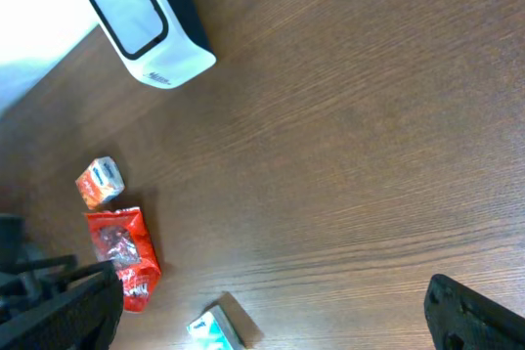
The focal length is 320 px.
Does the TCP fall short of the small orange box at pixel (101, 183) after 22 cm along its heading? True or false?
true

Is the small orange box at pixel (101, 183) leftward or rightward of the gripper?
left

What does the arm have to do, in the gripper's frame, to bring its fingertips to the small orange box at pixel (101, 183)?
25.4 cm left, 13.4 cm down, 34.1 cm forward

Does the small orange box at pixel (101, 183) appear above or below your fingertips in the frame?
above

